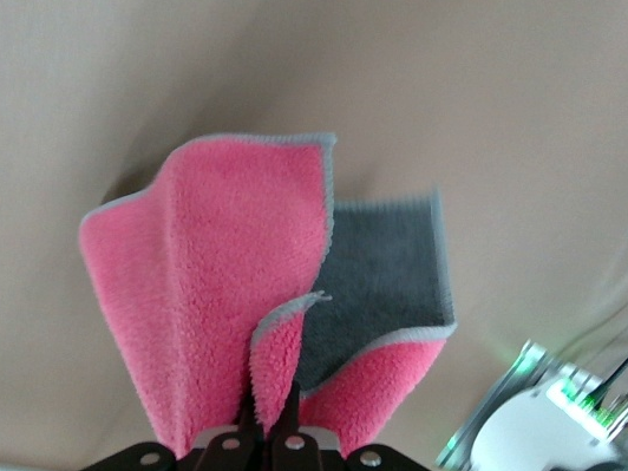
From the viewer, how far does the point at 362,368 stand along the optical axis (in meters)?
0.182

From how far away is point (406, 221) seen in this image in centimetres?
28.5

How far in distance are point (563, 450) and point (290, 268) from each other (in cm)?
48.4

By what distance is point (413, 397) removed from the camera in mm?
519

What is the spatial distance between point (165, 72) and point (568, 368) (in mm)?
599

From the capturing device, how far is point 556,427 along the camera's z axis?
528mm

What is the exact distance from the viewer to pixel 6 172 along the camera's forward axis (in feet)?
0.952

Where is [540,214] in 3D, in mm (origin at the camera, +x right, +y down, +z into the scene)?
(235, -22, 480)

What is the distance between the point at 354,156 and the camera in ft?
1.237

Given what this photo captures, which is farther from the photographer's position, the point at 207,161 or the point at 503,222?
the point at 503,222

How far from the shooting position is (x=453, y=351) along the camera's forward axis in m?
0.512

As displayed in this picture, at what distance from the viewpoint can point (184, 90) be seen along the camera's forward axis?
31.1cm

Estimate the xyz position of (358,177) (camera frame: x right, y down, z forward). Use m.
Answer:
(0.037, -0.048, 0.385)

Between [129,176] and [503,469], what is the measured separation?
1.739 ft

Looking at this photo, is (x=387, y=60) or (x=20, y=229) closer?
(x=20, y=229)

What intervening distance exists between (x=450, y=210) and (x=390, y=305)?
0.213 metres

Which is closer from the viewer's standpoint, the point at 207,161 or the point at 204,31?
the point at 207,161

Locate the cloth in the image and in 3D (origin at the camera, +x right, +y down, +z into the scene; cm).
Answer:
(263, 289), at (-2.0, 2.1, 17.8)
